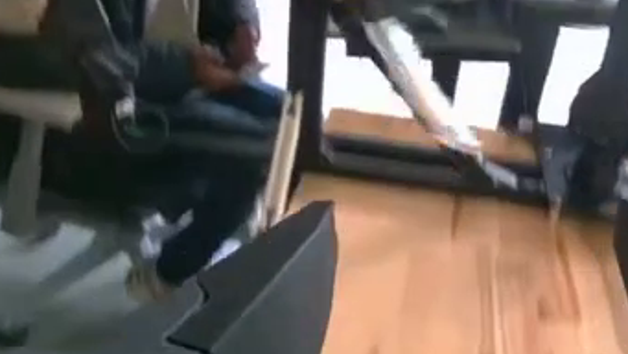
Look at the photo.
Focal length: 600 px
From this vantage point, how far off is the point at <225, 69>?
117 cm

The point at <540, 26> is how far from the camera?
94 cm

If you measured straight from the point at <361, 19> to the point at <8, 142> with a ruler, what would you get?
115 cm

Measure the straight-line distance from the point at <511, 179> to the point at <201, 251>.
78 cm

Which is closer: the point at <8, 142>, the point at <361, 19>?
the point at <361, 19>

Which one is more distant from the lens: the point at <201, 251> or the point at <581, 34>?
the point at <201, 251>

